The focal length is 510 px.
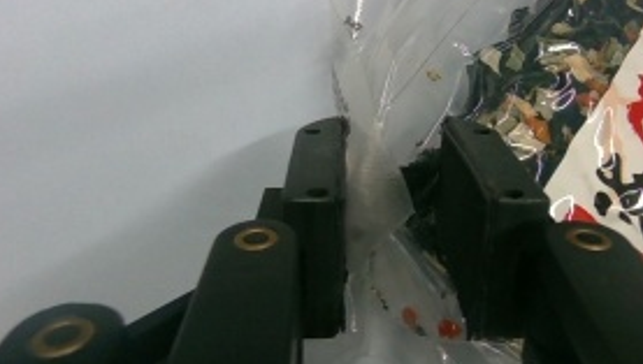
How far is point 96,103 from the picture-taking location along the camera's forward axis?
0.362 feet

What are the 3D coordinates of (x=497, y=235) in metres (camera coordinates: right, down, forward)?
(0.026, 0.008, 0.071)

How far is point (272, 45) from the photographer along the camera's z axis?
0.121m

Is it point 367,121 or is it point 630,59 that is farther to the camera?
point 630,59

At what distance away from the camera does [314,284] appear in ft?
0.254

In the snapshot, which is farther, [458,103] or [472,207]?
[458,103]

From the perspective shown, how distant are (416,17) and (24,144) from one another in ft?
0.292

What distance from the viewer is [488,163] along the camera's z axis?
0.260 feet

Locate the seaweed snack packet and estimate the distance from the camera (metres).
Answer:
(611, 128), 0.110 metres

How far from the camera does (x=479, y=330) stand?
7.6 centimetres

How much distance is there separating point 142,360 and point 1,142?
0.064m

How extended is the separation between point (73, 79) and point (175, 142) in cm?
2.6

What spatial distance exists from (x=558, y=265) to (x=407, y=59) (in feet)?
0.192

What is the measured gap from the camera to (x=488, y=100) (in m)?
0.108

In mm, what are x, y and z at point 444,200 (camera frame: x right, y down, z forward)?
(22, 3, 88)

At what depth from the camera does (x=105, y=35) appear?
11.6 cm

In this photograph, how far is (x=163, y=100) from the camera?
11.2 centimetres
